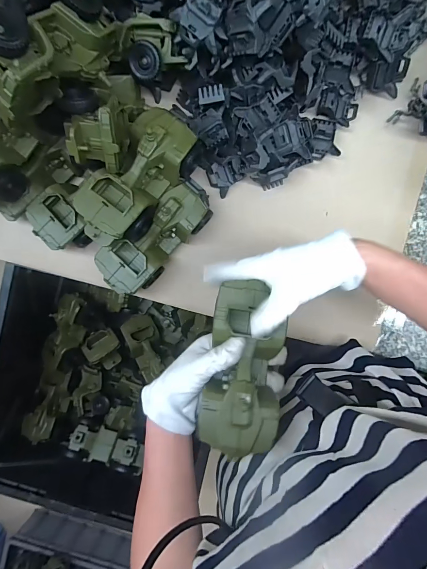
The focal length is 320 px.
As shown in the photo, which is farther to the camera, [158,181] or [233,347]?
[158,181]

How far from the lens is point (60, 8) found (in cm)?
33.4

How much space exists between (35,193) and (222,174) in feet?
0.91

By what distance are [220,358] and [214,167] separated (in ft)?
0.95

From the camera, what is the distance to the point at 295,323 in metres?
0.50

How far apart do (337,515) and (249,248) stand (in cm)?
37.5

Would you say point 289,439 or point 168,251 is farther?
point 168,251

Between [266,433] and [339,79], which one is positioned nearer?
[266,433]

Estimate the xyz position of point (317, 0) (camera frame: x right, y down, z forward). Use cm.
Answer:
(11.5, -31.5, 35.6)

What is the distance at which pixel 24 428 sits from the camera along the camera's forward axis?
0.72 m

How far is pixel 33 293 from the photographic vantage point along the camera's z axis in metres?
0.69

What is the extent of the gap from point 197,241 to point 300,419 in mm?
298

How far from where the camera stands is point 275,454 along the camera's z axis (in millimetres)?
355

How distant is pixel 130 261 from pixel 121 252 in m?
0.02

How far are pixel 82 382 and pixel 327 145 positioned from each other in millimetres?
729

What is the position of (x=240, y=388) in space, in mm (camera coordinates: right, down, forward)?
(27, 102, 316)

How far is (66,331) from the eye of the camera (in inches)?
28.23

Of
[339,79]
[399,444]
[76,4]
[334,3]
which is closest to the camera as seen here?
[399,444]

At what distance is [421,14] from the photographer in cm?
46.7

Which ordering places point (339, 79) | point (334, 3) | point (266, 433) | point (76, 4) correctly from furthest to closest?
point (339, 79) > point (334, 3) > point (76, 4) > point (266, 433)

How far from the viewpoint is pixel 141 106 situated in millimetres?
449

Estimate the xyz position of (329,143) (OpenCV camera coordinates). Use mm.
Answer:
(173, -211, 480)

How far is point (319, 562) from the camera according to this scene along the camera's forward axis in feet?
0.61
